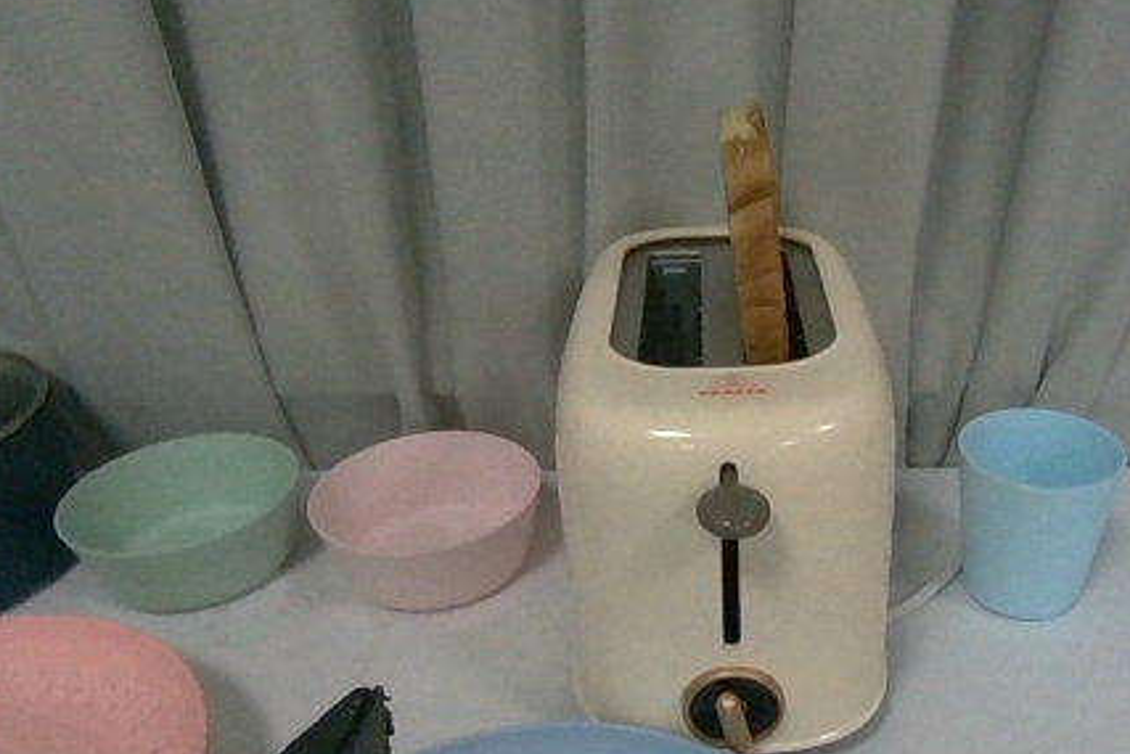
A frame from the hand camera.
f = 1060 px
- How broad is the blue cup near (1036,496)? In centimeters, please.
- 6.4 centimeters or so.
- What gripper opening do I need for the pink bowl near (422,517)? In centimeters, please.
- My estimate is 11.1 centimeters.
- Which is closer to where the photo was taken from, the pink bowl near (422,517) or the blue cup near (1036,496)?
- The blue cup is closest.
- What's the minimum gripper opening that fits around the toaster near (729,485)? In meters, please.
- Approximately 0.121 meters.
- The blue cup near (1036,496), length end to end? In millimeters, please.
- close to 100 millimeters
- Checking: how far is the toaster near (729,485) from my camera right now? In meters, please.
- Somewhere near 0.349 meters.
